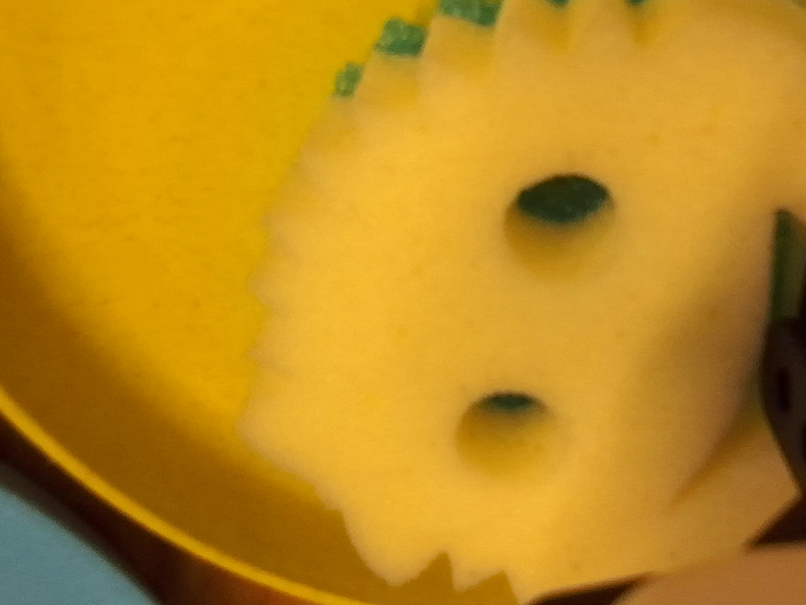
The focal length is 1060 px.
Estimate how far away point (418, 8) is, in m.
0.173
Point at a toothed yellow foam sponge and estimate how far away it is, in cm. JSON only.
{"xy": [567, 145], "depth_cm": 13.6}
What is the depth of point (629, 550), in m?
0.165
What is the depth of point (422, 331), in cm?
14.7
